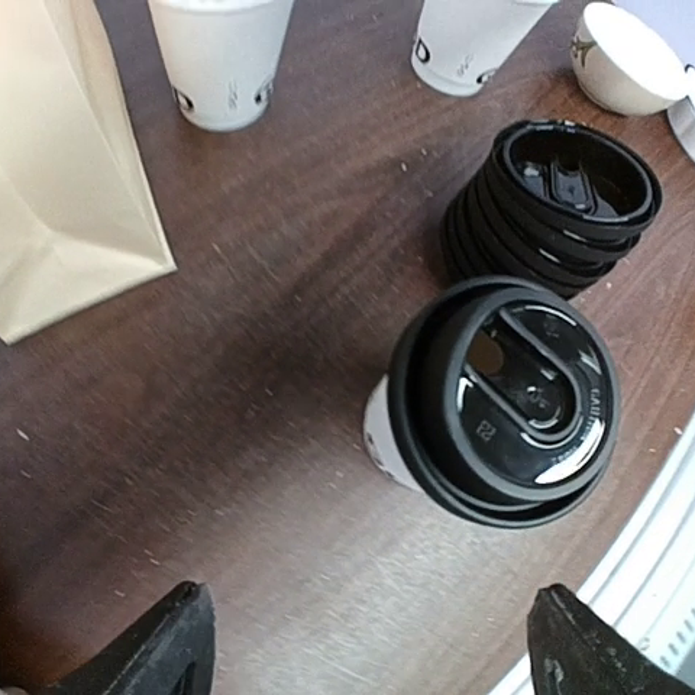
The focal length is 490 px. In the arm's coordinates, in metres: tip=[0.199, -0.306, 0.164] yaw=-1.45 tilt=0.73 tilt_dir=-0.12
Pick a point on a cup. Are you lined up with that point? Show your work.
Cup: pixel (220, 47)
Going straight down, the gripper lands at: (310, 544)
Error right in the picture ≈ -0.065 m
Error up in the picture ≈ 0.236 m
Picture right, in the arm's axes = (cos(yaw), sin(yaw)) = (cos(-1.45), sin(-1.45)) = (0.121, -0.993)
Picture up, in the arm's axes = (-sin(yaw), cos(yaw)) = (0.993, 0.121)
Move = error right × picture right + error up × picture up = -0.065 × (0.121, -0.993) + 0.236 × (0.993, 0.121) = (0.226, 0.093) m
New position = tip + move = (0.199, -0.306) + (0.226, 0.093) = (0.425, -0.213) m
Length of the move = √(0.226² + 0.093²) = 0.244 m
Lined up (within 0.02 m)? 0.244 ≥ 0.02, so no
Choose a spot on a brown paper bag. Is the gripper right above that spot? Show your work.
Brown paper bag: pixel (25, 217)
Going straight down, the gripper lands at: (310, 544)
Error right in the picture ≈ -0.143 m
Error up in the picture ≈ 0.135 m
Picture right, in the arm's axes = (cos(yaw), sin(yaw)) = (cos(-1.45), sin(-1.45)) = (0.121, -0.993)
Picture up, in the arm's axes = (-sin(yaw), cos(yaw)) = (0.993, 0.121)
Move = error right × picture right + error up × picture up = -0.143 × (0.121, -0.993) + 0.135 × (0.993, 0.121) = (0.117, 0.158) m
New position = tip + move = (0.199, -0.306) + (0.117, 0.158) = (0.316, -0.148) m
Length of the move = √(0.117² + 0.158²) = 0.197 m
Lined up (within 0.02 m)? 0.197 ≥ 0.02, so no
